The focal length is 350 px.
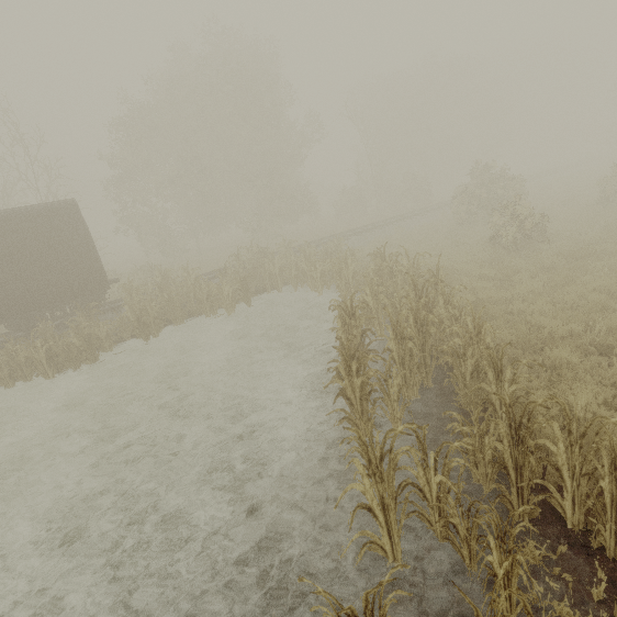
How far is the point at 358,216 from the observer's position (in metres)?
34.1

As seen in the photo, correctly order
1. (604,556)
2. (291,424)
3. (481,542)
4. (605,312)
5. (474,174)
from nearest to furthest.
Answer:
(481,542) → (604,556) → (291,424) → (605,312) → (474,174)

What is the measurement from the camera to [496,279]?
1145 cm

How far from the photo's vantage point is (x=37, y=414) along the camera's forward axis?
400 inches

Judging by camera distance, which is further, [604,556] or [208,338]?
[208,338]

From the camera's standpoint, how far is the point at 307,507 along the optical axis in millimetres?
5263

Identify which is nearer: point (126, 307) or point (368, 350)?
point (368, 350)

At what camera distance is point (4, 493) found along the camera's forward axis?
23.7 feet

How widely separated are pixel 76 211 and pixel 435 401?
14.8 metres

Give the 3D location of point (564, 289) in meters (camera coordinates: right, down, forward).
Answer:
(6.85, -0.52, 9.31)

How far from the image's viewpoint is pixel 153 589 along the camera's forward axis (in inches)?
184

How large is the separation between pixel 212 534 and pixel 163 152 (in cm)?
2975

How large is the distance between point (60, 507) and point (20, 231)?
1127 centimetres

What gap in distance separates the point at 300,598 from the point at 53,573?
12.5ft

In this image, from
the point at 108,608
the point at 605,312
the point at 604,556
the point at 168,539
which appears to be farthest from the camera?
the point at 605,312

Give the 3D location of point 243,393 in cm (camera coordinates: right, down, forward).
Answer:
(-161, 210, 875)

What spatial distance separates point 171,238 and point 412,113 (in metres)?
27.5

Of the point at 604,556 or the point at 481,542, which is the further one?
the point at 604,556

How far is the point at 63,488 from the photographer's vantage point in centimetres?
697

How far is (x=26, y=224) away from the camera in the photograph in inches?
522

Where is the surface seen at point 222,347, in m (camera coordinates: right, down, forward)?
(-2.88, 1.29, 11.84)

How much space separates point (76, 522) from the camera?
19.9 feet
